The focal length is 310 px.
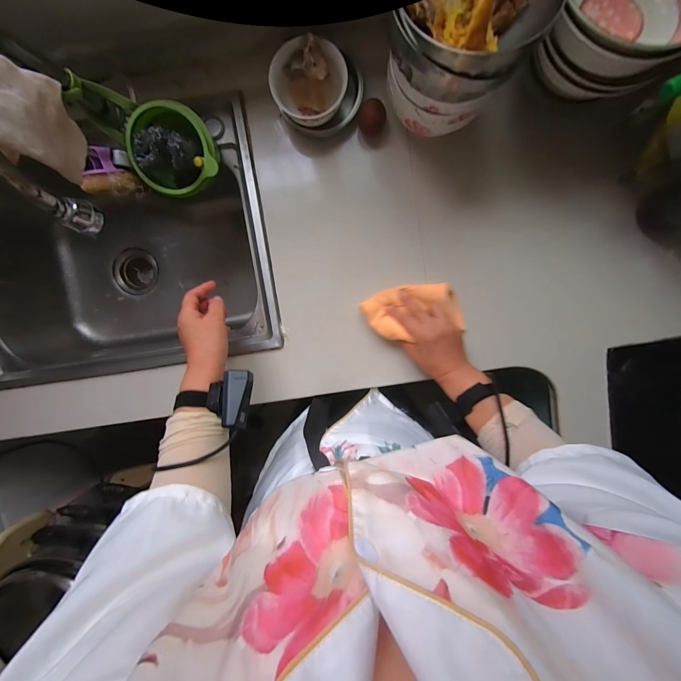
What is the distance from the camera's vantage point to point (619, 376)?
0.620 meters

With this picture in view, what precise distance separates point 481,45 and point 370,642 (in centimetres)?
49.2

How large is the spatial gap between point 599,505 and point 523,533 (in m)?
0.094

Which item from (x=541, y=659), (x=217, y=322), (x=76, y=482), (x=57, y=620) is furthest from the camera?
(x=76, y=482)

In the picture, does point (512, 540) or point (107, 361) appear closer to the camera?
point (512, 540)

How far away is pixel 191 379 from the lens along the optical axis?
39.5 cm

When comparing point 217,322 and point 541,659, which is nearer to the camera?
point 541,659

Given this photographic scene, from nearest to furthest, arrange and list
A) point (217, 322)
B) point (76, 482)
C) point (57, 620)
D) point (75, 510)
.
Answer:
point (57, 620) < point (217, 322) < point (75, 510) < point (76, 482)

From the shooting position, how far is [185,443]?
13.76 inches

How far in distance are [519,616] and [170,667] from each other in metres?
0.180

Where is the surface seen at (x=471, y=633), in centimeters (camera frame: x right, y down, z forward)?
(5.5, 12.3, 13.1)

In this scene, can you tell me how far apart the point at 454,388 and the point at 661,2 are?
0.516 m

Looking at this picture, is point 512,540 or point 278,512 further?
point 278,512

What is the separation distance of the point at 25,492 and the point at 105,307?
0.553 meters

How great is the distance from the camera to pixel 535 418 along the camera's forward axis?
1.326 ft

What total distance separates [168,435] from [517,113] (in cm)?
68.9

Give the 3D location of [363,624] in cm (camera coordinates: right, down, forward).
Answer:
(1.1, 13.4, 14.6)

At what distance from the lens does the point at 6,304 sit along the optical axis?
621 millimetres

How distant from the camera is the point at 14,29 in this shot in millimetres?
399

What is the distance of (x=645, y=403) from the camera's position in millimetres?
578

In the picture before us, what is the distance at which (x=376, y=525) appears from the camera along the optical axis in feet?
0.663

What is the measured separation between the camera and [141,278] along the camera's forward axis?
788mm

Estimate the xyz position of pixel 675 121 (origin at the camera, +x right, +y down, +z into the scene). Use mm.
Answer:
(401, -263, 372)
